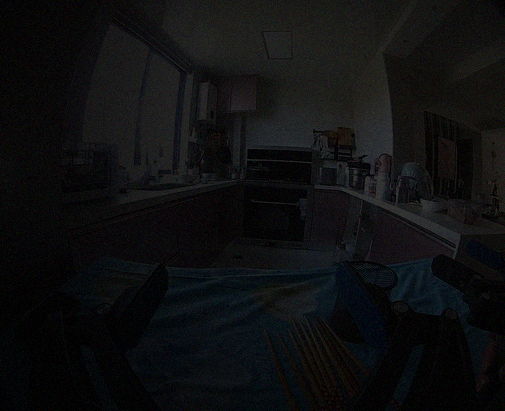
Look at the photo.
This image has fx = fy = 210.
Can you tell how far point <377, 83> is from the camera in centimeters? 162 cm.
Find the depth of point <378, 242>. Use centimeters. The camera is 117 cm from point <378, 242>.
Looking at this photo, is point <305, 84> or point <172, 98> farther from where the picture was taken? Probably point <305, 84>.
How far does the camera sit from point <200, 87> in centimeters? 235 cm.
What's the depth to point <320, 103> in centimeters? Around 267 cm.
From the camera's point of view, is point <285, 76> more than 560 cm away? no
